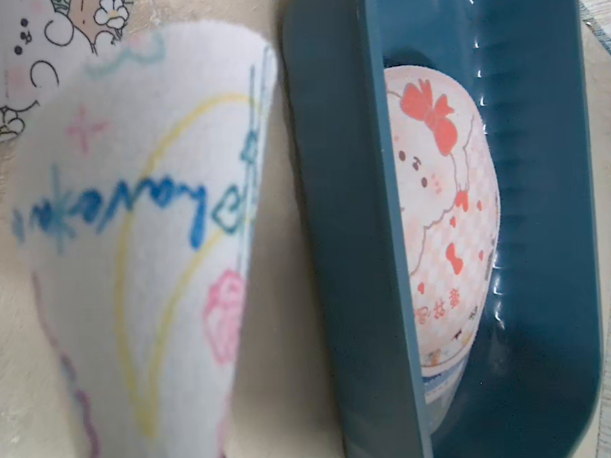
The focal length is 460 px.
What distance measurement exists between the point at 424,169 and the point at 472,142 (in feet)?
0.20

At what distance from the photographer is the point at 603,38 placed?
703mm

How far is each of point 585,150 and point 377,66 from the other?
25.4 cm

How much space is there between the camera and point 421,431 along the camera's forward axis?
0.26 meters

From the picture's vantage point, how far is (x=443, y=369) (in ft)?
1.24

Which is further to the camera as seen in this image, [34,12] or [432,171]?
[432,171]

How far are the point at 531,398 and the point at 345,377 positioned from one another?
0.684ft

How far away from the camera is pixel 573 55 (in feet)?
1.29

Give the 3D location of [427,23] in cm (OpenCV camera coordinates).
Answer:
(8.4, -14.3, 36.6)

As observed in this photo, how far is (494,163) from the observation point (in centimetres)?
44.8

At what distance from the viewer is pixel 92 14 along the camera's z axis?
176mm

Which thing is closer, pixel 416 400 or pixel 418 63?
pixel 416 400

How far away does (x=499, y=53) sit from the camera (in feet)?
1.37

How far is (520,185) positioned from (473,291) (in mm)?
108

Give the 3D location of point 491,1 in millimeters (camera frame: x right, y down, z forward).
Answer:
(138, -169, 402)

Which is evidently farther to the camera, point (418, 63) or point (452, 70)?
point (452, 70)

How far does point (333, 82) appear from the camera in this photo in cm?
23.8
